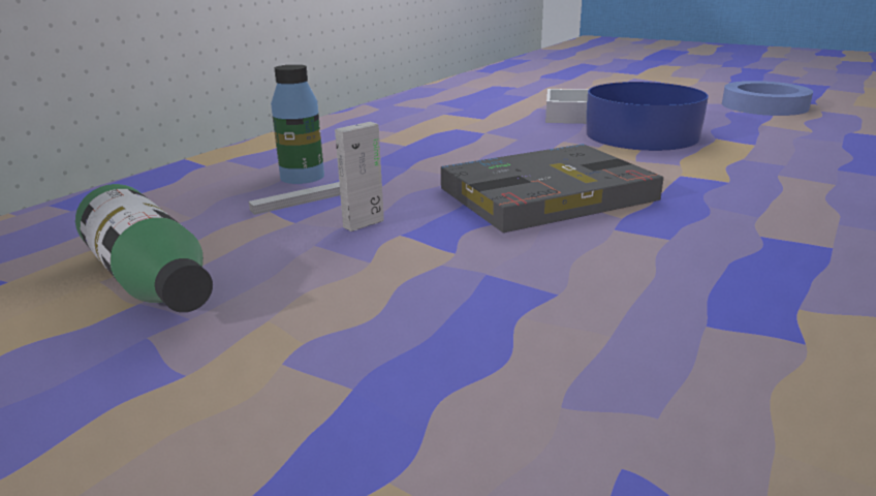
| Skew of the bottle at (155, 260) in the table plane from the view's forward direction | 40 deg |
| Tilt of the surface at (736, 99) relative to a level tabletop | 90 deg |
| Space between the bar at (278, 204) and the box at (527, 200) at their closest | 0.084 m |
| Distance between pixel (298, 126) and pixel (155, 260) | 0.254 m |
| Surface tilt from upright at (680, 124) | 2 deg |
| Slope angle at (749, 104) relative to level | 90 deg |
